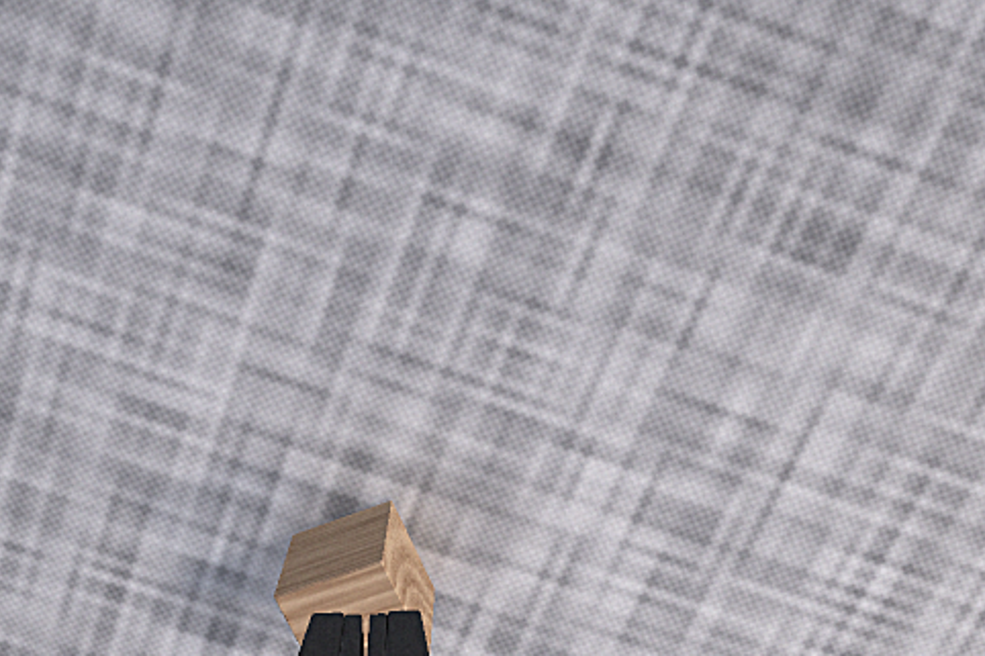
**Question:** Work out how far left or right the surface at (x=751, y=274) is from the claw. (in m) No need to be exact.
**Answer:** Right: 0.08 m

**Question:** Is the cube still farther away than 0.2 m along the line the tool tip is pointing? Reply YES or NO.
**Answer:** NO

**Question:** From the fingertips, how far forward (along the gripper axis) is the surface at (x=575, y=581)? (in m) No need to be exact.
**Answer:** About 0.14 m

